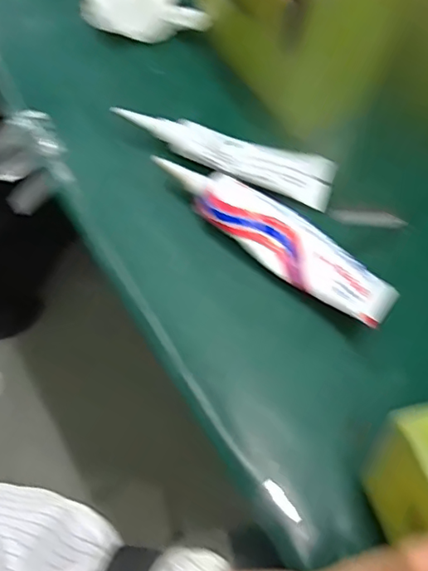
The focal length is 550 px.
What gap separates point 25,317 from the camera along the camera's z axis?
109.4 cm

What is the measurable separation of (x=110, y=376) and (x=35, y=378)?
0.15 meters

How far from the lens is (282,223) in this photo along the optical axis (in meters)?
0.35

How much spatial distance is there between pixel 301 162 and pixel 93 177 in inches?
6.05

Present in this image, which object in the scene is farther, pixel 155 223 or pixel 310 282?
pixel 155 223

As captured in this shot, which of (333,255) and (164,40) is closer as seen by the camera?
(333,255)

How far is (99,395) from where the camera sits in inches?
45.95

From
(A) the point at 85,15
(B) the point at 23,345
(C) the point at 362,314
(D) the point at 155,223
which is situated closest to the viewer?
(C) the point at 362,314

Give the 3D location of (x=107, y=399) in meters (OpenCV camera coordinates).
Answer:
(-0.220, 0.235, 1.167)

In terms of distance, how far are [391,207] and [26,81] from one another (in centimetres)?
30.8

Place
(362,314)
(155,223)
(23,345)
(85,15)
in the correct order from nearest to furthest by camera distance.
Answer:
(362,314)
(155,223)
(85,15)
(23,345)

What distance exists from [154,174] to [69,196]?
63 millimetres

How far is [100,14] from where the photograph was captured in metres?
0.44

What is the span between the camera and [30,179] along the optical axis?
403mm

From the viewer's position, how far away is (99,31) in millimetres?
464

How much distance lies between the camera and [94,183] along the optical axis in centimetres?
40.6

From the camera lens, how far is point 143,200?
40.1 cm

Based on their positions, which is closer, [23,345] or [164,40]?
[164,40]

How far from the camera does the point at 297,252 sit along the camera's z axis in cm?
35.0

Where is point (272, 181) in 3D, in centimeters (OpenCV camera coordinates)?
(4.2, -7.5, 39.0)

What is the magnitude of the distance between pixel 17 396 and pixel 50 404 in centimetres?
6.6

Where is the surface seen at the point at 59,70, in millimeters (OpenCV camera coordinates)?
(-128, -180, 456)

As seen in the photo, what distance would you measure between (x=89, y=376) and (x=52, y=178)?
0.82m
